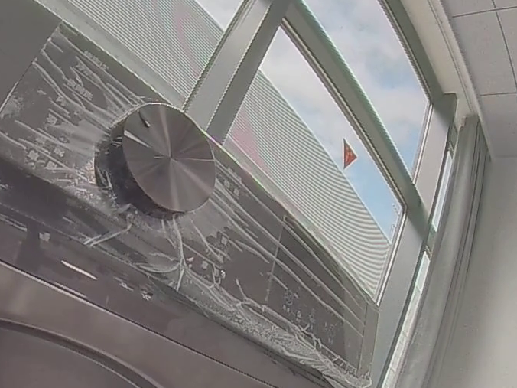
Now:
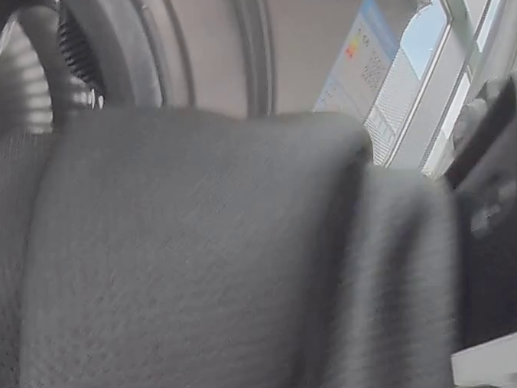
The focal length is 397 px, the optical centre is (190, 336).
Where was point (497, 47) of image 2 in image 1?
[450, 224]
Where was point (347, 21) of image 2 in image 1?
out of view
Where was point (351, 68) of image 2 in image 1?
out of view
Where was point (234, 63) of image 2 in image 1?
out of view
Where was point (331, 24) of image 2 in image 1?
out of view
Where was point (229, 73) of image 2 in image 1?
out of view
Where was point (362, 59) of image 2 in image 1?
out of view
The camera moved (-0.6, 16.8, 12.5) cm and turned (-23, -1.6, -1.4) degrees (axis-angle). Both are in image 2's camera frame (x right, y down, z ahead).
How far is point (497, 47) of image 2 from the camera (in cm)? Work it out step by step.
Same point in image 1: (450, 224)
Lens distortion: too large to triangulate
Estimated depth ≈ 144.7 cm
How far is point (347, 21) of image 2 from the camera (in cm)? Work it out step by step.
Same point in image 1: out of view, so can't triangulate
Estimated depth ≈ 20.7 cm
